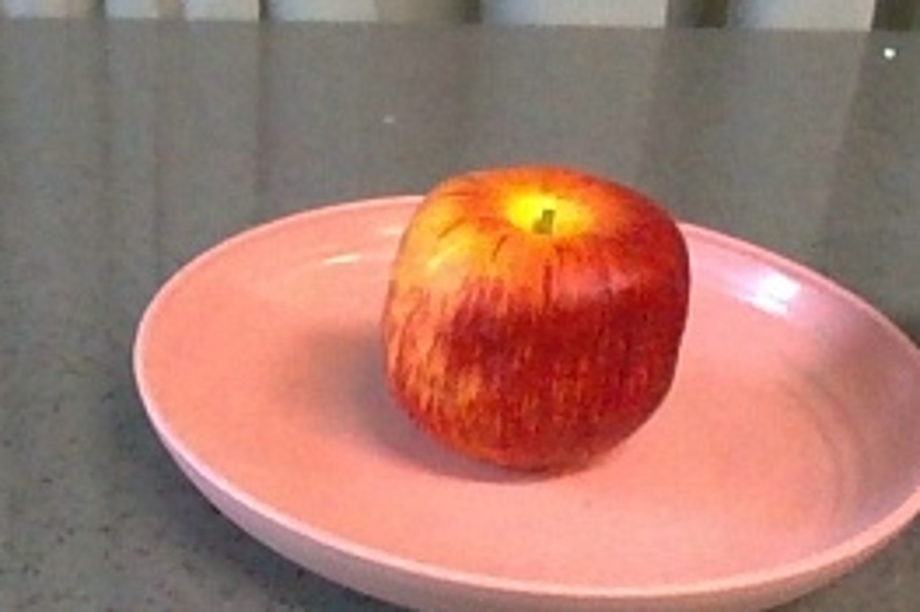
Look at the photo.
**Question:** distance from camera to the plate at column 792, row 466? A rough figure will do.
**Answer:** 13 inches

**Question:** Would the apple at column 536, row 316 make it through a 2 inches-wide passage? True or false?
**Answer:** false

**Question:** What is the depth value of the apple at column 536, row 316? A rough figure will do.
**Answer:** 12 inches

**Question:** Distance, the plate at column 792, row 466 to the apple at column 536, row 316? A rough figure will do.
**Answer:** 3 inches

